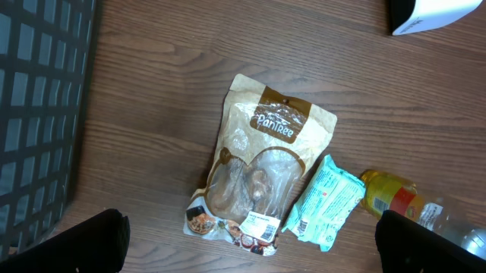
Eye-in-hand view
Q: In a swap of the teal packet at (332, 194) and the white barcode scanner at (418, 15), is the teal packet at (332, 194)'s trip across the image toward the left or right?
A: Right
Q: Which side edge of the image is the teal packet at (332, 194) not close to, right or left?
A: Left
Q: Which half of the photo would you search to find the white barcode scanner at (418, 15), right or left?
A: Right
